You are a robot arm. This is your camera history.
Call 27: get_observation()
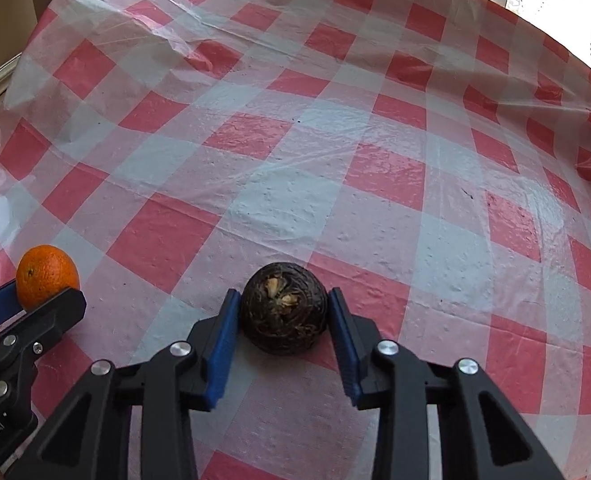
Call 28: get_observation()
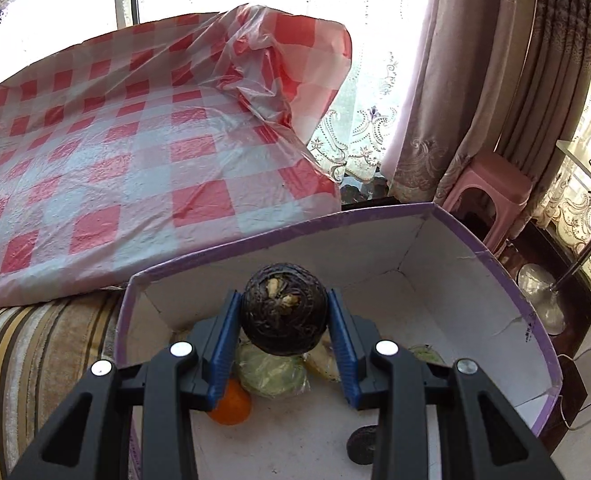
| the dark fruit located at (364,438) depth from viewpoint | 18.8 cm. |
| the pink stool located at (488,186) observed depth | 81.0 cm. |
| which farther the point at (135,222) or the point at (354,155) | The point at (354,155). |
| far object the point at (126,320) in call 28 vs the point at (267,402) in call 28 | The point at (267,402) in call 28. |
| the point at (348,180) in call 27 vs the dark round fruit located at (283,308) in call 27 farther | The point at (348,180) in call 27. |
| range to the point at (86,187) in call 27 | 17.2 cm. |
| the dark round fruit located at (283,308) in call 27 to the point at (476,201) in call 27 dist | 17.0 cm. |
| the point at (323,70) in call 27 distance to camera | 28.5 cm. |
